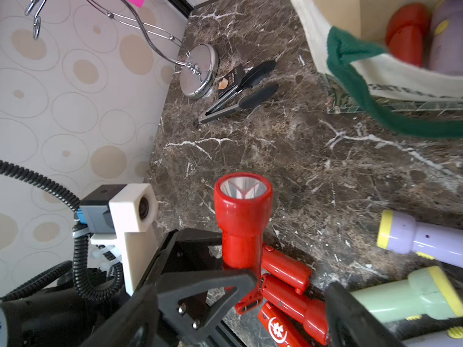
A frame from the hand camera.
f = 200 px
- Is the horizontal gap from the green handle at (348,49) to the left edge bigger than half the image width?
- Yes.
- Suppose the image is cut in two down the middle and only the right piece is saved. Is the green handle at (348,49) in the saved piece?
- Yes.
